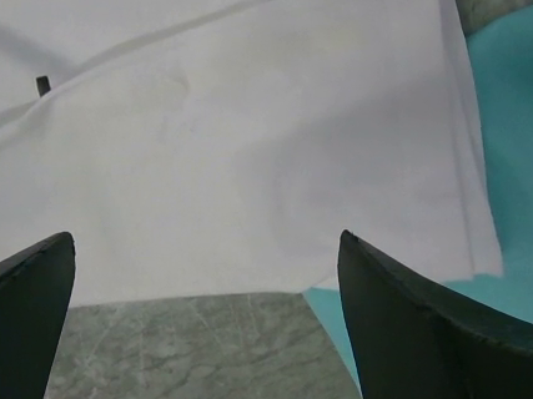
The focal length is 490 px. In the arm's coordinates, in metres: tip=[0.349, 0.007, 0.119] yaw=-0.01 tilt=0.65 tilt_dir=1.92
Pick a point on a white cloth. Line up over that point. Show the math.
White cloth: at (267, 99)
Going straight down, the gripper lands at: (268, 165)
Gap right in the picture ≈ 0.000 m
Gap up in the picture ≈ 0.033 m
Picture right, in the arm's axes = (cos(yaw), sin(yaw)) = (cos(-0.01), sin(-0.01)) = (1.000, -0.010)
Picture up, in the arm's axes = (-sin(yaw), cos(yaw)) = (0.010, 1.000)
Move = gap right × picture right + gap up × picture up = 0.000 × (1.000, -0.010) + 0.033 × (0.010, 1.000) = (0.000, 0.033) m
Goal = tip + move = (0.349, 0.007) + (0.000, 0.033) = (0.349, 0.040) m
Length of the move = √(0.000² + 0.033²) = 0.033 m
Lined up to begin with (within 0.02 m)? 0.033 ≥ 0.02, so no
